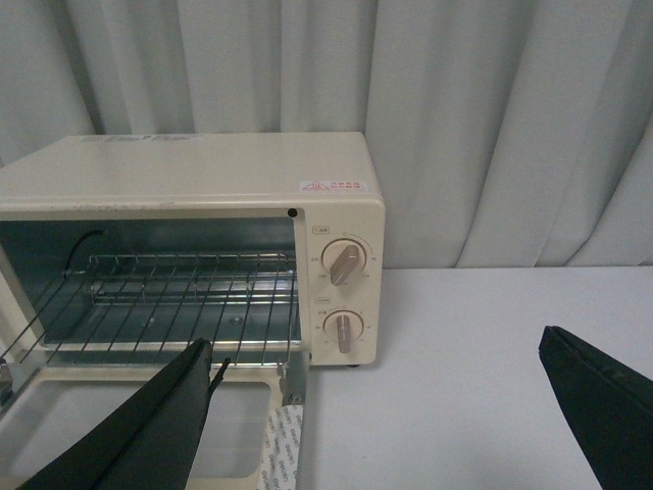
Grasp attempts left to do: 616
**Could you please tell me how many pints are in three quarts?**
6 pints

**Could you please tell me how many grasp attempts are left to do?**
616 grasp attempts

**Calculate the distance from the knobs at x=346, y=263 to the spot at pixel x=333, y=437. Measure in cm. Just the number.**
16.4

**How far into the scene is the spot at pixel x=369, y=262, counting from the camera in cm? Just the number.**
33.6

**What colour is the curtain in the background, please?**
Light grey or white

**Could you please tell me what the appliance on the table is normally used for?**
It is normally used for toasting, baking or heating food.

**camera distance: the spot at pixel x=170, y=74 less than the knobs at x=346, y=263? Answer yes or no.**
no

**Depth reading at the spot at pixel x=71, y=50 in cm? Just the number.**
44.3

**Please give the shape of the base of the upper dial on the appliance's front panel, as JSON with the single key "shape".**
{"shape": "round"}

